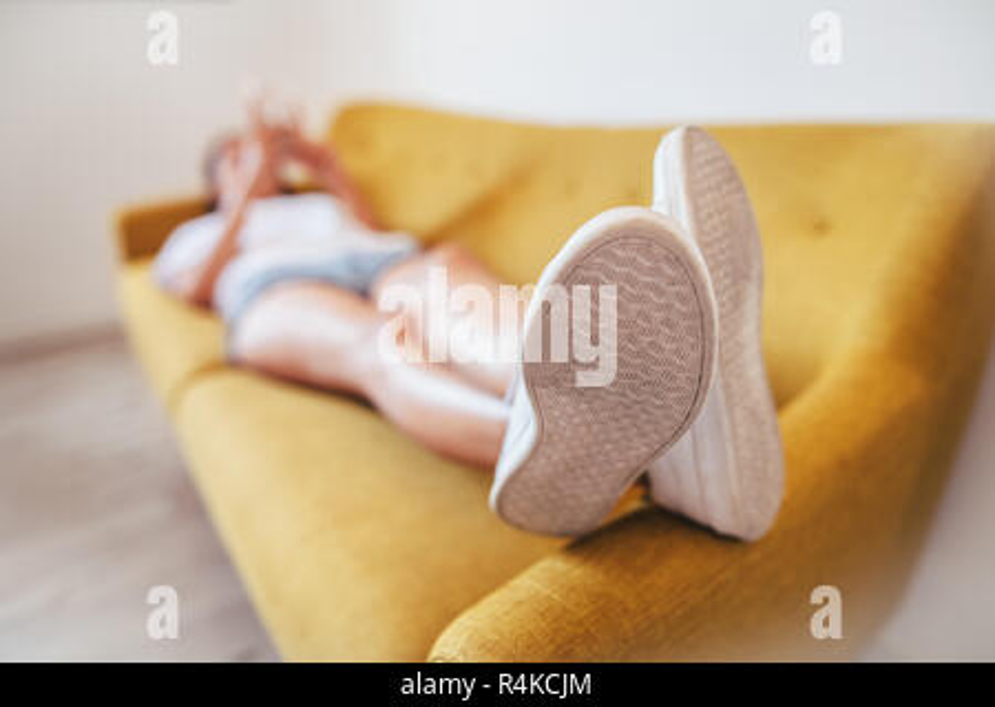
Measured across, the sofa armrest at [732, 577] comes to 14.2 centimetres.
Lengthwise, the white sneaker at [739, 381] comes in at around 29.5 centimetres.
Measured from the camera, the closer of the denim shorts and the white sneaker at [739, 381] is the white sneaker.
